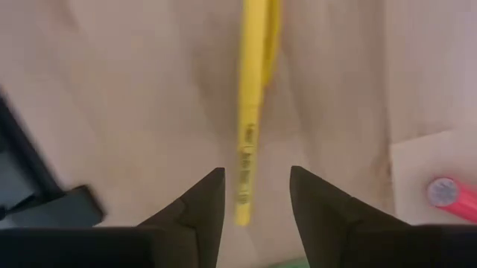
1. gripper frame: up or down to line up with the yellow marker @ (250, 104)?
up
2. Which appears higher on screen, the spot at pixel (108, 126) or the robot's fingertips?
the spot at pixel (108, 126)
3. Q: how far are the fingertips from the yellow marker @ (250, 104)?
3.6 centimeters
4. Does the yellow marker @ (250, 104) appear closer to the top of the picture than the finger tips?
yes
